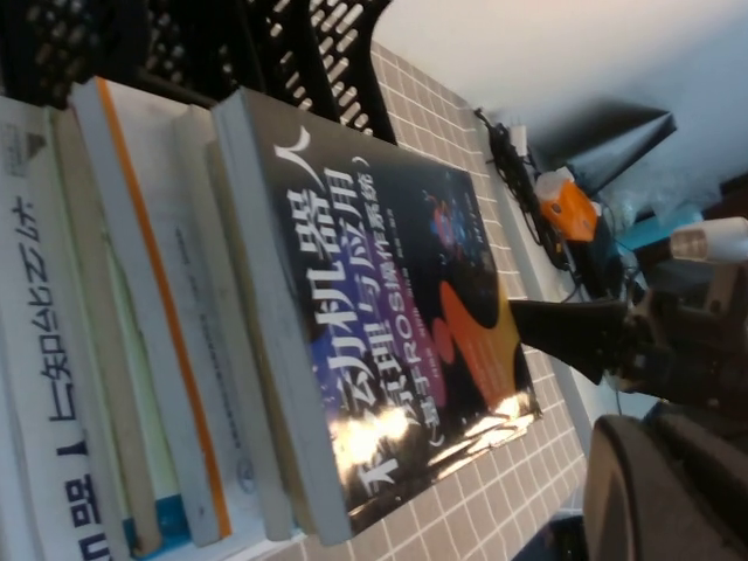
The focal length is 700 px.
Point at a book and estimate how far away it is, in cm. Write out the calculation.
Location: (125, 122)
Opposite edges: (124, 87), (247, 536)
Span in the image = √((247 - 124)² + (536 - 87)²) = 466 px
True span ≈ 18.6 cm
Distance from the camera = focal length · true span / span in the image = 700 · 18.6 / 466 = 27.9 cm
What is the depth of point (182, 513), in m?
0.262
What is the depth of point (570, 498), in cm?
85.9
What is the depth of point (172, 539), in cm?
25.8
